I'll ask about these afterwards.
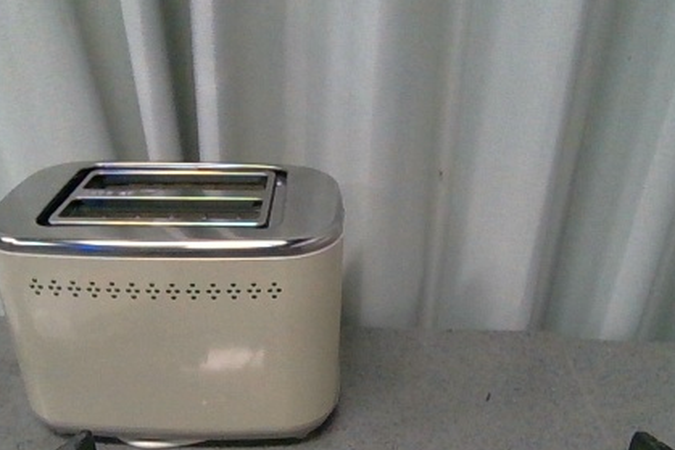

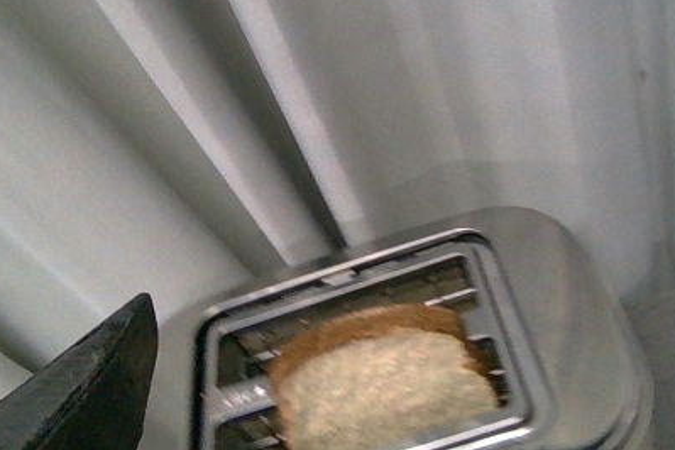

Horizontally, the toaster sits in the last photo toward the right.
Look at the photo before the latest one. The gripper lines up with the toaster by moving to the left.
